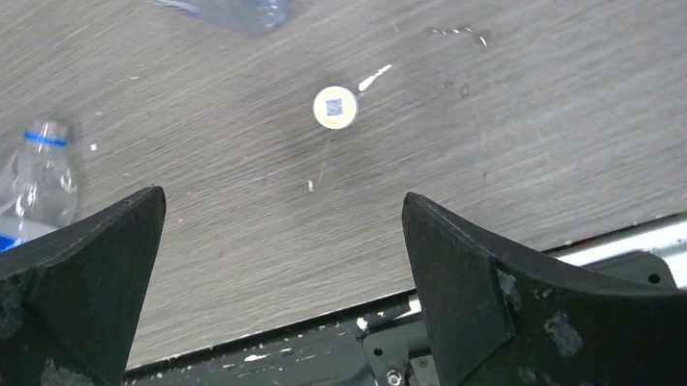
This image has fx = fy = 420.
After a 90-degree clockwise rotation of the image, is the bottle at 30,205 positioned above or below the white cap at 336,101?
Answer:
Above.
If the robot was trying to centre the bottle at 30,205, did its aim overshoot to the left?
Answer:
No.
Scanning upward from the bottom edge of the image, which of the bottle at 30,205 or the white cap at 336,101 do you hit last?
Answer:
The white cap.
